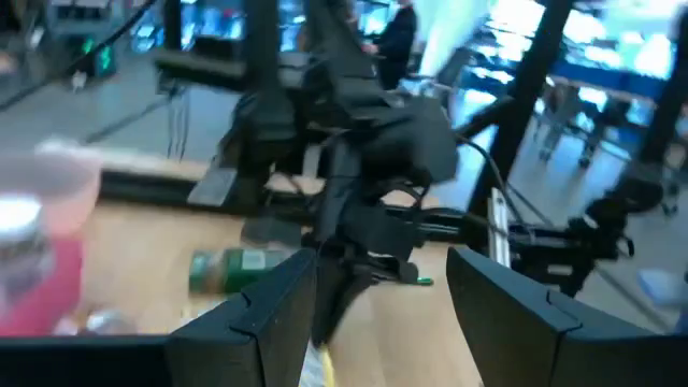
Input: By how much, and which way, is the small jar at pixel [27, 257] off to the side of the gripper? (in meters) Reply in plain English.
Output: Centering the tool tip on the small jar at pixel [27, 257] calls for a sideways translation of 0.263 m to the left.
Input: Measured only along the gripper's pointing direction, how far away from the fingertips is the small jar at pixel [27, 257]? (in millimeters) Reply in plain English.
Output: Along where the gripper points, the separation between its tips and the small jar at pixel [27, 257] is 142 mm.
